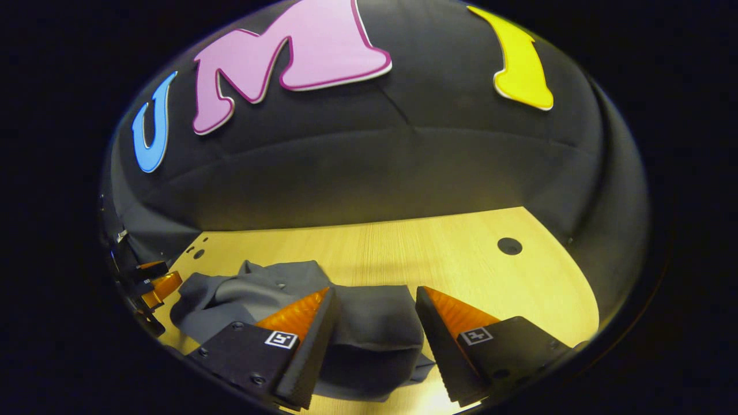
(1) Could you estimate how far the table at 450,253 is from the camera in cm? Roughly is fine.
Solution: About 30 cm.
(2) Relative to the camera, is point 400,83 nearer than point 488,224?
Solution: yes
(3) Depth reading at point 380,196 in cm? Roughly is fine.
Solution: About 35 cm.
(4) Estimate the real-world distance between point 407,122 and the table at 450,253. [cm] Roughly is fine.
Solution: Best guess: 26 cm.
